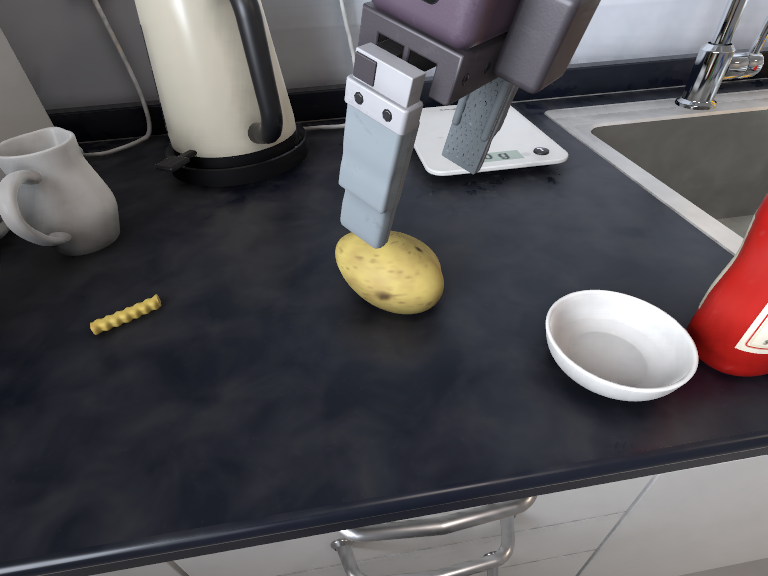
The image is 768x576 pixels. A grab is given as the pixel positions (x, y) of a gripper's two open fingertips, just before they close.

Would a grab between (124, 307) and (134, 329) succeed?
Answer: Yes

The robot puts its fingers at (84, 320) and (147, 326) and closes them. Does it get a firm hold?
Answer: No

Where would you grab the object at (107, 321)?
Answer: [[64, 343], [187, 297]]

